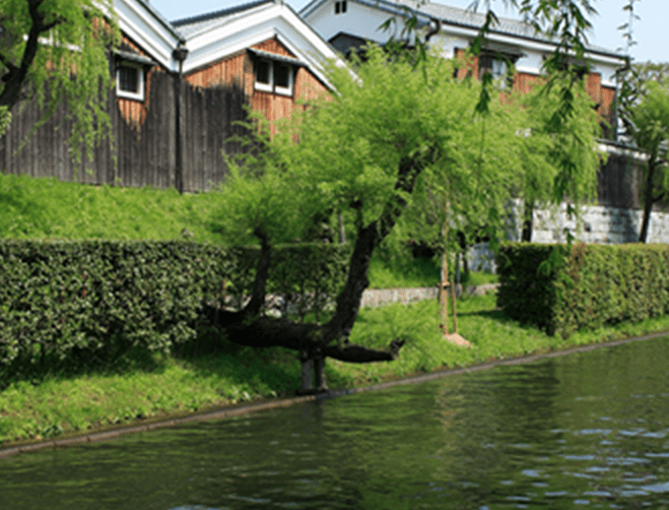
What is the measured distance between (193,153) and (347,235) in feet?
18.1

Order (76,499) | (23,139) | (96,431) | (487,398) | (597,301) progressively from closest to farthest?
1. (76,499)
2. (96,431)
3. (487,398)
4. (23,139)
5. (597,301)

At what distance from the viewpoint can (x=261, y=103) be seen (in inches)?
958

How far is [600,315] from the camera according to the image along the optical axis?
23559mm

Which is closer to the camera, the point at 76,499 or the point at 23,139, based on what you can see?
the point at 76,499

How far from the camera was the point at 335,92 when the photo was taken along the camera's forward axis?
16.9 meters

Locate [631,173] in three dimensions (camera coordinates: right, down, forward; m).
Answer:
(14.24, -3.92, 37.54)

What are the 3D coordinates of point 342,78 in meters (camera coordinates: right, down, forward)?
(0.17, -3.62, 16.05)

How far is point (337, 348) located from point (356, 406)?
1462 millimetres

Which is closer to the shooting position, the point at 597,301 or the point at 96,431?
the point at 96,431

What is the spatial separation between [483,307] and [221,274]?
11.7m

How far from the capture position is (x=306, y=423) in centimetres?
1140

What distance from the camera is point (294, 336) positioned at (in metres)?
13.9

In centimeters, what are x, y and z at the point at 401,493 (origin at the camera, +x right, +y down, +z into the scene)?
(66, 234, 775)

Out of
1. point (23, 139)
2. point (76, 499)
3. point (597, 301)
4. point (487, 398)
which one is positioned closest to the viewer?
point (76, 499)

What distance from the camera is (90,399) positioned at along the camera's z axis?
11636 millimetres

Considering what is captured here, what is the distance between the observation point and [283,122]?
57.9 feet

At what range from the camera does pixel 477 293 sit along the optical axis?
2583cm

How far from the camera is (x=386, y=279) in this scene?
2272cm

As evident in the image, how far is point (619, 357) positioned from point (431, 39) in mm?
17631

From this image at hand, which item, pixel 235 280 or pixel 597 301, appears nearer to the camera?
pixel 235 280

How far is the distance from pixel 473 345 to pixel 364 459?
33.1 feet

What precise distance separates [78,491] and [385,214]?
8413 mm
